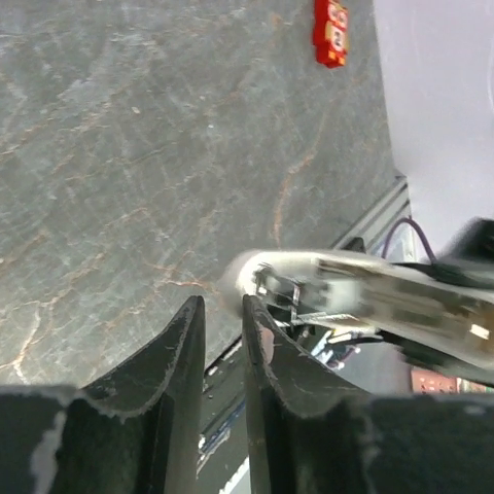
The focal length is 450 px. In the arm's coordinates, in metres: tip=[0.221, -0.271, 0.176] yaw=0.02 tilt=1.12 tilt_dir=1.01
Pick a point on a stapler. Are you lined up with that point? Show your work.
Stapler: pixel (391, 307)
Where the gripper would land if lowered vertically: (10, 276)
Offset right in the picture: about 0.045 m
Offset up in the picture: about -0.003 m
Picture right, in the arm's axes = (cos(yaw), sin(yaw)) = (cos(0.02), sin(0.02)) = (1.000, 0.020)
Picture up, in the arm's axes = (-sin(yaw), cos(yaw)) = (-0.020, 1.000)
Move = offset right * picture right + offset up * picture up = 0.045 * (1.000, 0.020) + (-0.003) * (-0.020, 1.000) = (0.045, -0.002) m
New position = tip + move = (0.221, -0.271) + (0.045, -0.002) = (0.266, -0.273) m
Distance to move = sqrt(0.045^2 + (-0.002)^2) = 0.045 m
Lined up (within 0.02 m)? 0.045 >= 0.02, so no
